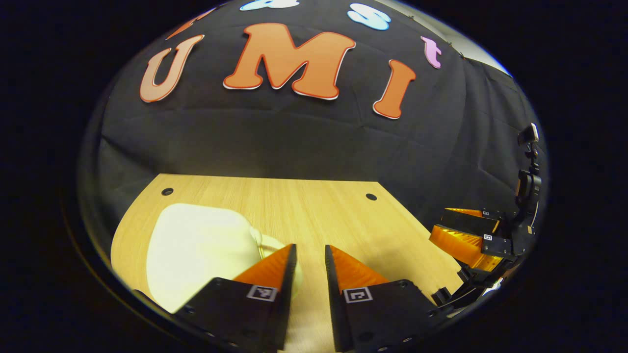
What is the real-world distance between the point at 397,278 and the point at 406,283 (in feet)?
1.30

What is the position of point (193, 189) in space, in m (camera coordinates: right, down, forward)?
(-0.491, 0.045, 0.504)

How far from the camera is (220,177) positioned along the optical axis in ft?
2.00

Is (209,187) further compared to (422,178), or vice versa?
(422,178)

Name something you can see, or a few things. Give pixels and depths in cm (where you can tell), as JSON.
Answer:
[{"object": "cream suitcase", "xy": [196, 245]}, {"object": "pale wooden table", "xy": [314, 206], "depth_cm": 56.9}]

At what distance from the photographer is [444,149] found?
0.79m

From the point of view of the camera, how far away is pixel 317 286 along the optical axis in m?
0.29

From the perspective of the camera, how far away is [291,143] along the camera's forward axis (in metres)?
0.57

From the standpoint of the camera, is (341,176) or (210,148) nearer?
(210,148)

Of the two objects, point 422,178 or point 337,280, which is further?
point 422,178

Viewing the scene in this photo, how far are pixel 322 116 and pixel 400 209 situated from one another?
564 mm

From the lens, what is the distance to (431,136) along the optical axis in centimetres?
69.7

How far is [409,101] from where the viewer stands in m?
0.53

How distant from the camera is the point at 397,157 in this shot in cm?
73.9

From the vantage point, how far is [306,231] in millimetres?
456

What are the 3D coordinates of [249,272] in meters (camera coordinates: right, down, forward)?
(-0.044, 0.073, 0.084)

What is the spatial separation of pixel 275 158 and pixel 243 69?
1.307 ft

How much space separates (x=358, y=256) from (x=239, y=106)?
64.4 centimetres
